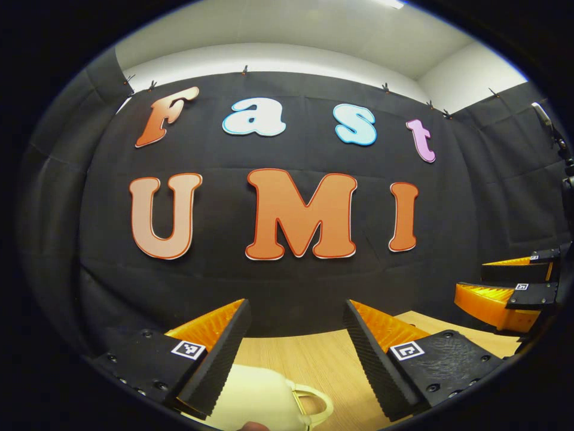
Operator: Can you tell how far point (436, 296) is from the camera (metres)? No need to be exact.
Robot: 0.63
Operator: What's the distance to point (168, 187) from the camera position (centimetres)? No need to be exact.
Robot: 56
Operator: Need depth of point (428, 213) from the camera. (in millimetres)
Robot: 734
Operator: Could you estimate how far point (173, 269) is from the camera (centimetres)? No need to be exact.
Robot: 56
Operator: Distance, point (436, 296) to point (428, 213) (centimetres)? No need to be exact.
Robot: 47
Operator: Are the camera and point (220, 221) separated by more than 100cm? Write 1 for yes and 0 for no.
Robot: 0
